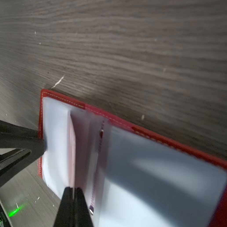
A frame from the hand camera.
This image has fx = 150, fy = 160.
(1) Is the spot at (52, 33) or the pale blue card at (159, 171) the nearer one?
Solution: the pale blue card at (159, 171)
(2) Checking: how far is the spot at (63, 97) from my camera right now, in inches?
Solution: about 5.0in
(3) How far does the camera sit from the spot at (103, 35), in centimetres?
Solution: about 9.5cm
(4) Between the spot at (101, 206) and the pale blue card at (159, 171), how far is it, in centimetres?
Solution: about 6.0cm
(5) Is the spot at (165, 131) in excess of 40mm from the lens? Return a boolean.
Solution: true
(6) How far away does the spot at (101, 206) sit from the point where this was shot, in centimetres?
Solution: about 12.2cm
